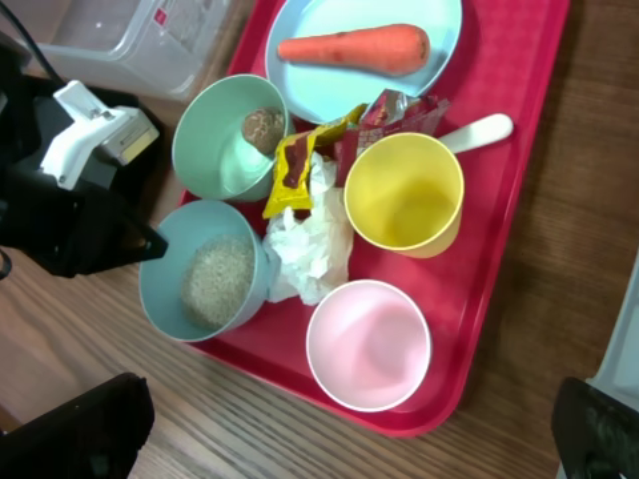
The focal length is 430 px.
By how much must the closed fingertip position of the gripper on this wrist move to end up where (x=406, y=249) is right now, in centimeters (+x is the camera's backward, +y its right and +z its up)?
(-16.5, 4.7, 2.9)

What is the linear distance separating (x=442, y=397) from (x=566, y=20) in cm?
31.4

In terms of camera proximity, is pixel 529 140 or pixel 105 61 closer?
pixel 529 140

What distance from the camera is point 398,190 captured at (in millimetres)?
322

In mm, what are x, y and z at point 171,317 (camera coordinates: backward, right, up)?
(-378, -126, -67)

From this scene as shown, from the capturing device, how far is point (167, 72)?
445mm

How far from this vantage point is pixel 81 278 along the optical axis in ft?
1.58

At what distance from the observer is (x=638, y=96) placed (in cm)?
30.1

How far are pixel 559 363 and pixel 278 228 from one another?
0.22 meters

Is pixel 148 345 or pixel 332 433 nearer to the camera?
pixel 332 433

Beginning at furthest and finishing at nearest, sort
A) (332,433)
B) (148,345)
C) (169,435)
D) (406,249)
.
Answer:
(148,345)
(169,435)
(332,433)
(406,249)

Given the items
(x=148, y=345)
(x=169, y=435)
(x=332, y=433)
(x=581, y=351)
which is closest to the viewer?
(x=581, y=351)

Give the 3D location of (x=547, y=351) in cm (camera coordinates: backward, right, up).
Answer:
(-28.9, 15.9, -7.8)

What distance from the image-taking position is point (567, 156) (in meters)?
0.31

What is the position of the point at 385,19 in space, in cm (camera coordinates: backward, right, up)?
(-39.9, 6.2, 20.6)

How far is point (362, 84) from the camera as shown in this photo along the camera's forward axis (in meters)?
0.39

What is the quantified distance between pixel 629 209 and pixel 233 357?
327 mm

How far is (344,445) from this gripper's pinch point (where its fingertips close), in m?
0.27

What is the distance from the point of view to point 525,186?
1.048ft

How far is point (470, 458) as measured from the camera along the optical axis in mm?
293

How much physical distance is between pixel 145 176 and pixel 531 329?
403mm

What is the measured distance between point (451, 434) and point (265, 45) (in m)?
0.40

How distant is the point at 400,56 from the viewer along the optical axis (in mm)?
343

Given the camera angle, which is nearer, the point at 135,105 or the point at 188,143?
the point at 188,143

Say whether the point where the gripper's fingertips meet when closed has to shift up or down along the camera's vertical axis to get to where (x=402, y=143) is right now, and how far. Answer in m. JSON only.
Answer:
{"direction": "up", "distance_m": 0.097}

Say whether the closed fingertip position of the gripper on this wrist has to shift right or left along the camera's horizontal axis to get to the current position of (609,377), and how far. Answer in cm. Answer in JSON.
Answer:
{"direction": "right", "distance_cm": 15.7}

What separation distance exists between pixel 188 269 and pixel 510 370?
0.28m
